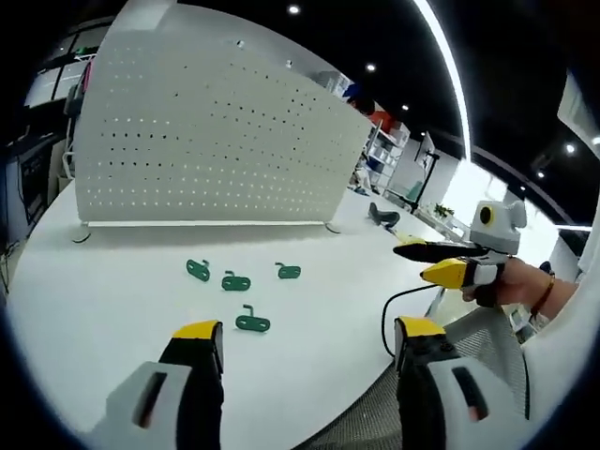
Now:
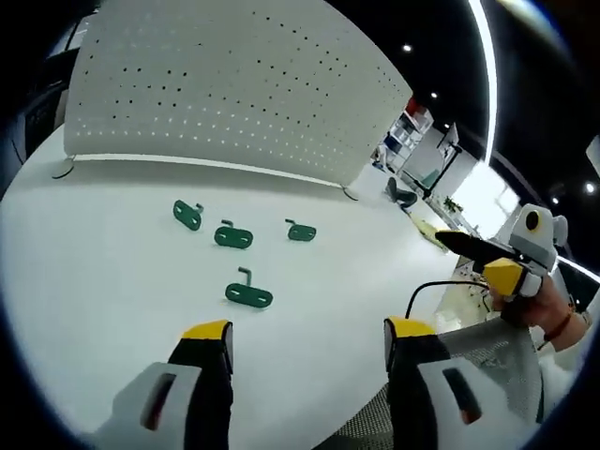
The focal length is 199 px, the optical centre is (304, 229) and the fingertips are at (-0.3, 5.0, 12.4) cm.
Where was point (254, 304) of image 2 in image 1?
[257, 329]
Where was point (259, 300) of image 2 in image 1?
[260, 326]
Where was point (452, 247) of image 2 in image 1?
[412, 258]
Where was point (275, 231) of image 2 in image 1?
[268, 273]
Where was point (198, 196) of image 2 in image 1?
[203, 253]
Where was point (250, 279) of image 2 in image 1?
[252, 312]
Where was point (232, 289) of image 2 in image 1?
[240, 319]
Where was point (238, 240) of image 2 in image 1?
[240, 285]
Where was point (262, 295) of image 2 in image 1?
[263, 322]
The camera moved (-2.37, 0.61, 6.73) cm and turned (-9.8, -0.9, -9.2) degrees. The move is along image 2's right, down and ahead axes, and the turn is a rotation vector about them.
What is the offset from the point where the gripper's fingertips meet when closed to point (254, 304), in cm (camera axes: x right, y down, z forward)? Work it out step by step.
In image 1: (257, 329)
Lens distortion: too large to triangulate
Depth by eye ≈ 17.4 cm
Right of the camera ≈ -4.8 cm
Down from the camera ≈ 7.1 cm
Offset = (right, down, depth) − fingertips = (-4.8, 7.1, 17.4) − (-0.3, 5.0, 12.4) = (-4.5, 2.1, 5.0) cm
Between the fingers? no
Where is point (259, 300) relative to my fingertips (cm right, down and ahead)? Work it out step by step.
In image 1: (260, 326)
Lens distortion: too large to triangulate
Depth by eye ≈ 17.3 cm
Right of the camera ≈ -4.2 cm
Down from the camera ≈ 6.6 cm
Offset = (right, down, depth) − fingertips = (-4.2, 6.6, 17.3) − (-0.3, 5.0, 12.4) = (-3.9, 1.6, 4.9) cm
Between the fingers? no
